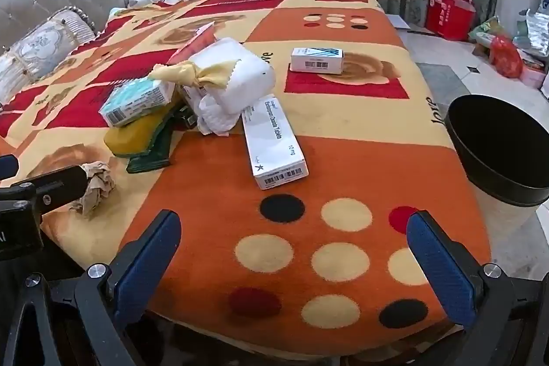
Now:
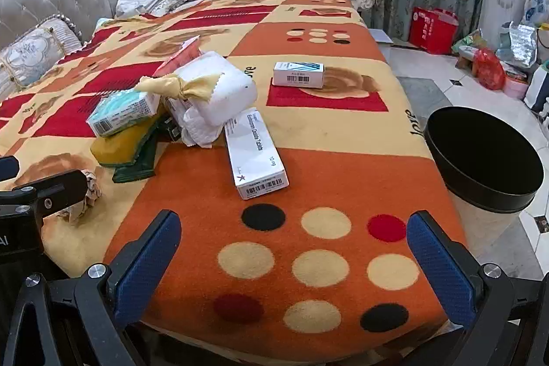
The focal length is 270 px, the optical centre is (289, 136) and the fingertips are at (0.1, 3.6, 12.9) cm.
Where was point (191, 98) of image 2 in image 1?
[207, 85]
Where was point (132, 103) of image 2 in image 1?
[146, 92]
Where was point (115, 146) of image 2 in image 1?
[129, 135]
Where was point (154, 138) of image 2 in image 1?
[169, 127]
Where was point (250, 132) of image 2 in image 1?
[268, 120]
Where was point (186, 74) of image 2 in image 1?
[201, 61]
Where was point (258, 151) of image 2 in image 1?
[277, 140]
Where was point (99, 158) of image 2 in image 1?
[113, 148]
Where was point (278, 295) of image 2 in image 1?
[296, 290]
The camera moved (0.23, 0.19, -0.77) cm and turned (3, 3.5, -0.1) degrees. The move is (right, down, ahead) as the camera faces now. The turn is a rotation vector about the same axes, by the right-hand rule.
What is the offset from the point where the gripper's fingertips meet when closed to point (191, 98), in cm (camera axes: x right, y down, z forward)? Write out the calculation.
In image 1: (207, 85)
Lens distortion: small
Corrected for the turn = (207, 85) rotated by (-3, -3.5, 0.1) degrees = (189, 98)
Shift in x = 189 − 191 = -2 px, too small to triangulate
Depth ≈ 24.3 cm
Right of the camera ≈ -9.3 cm
Down from the camera ≈ -3.7 cm
Offset = (right, down, depth) − fingertips = (-9.3, -3.7, 24.3) − (0.1, 3.6, 12.9) = (-9.4, -7.3, 11.4) cm
If I closed now, would that point be between the fingertips? no
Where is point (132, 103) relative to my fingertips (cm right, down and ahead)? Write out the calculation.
In image 1: (146, 92)
Lens distortion: too large to triangulate
Depth ≈ 22.9 cm
Right of the camera ≈ -15.2 cm
Down from the camera ≈ -3.2 cm
Offset = (right, down, depth) − fingertips = (-15.2, -3.2, 22.9) − (0.1, 3.6, 12.9) = (-15.3, -6.8, 10.0) cm
If I closed now, would that point be between the fingertips? no
